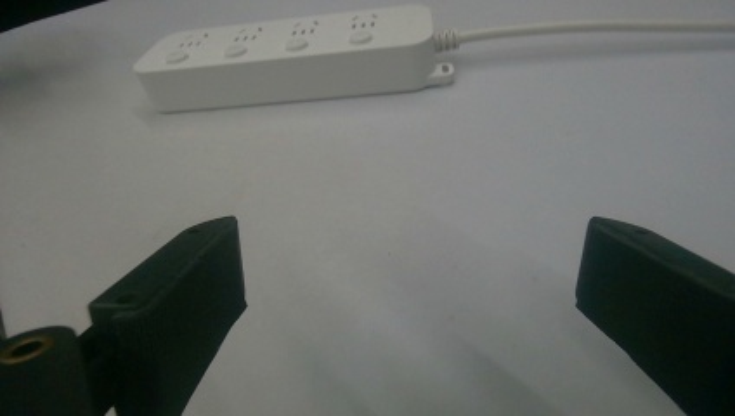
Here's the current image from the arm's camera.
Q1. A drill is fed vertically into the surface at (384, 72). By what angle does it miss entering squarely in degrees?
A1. 90

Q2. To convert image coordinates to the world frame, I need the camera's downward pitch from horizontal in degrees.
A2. 45

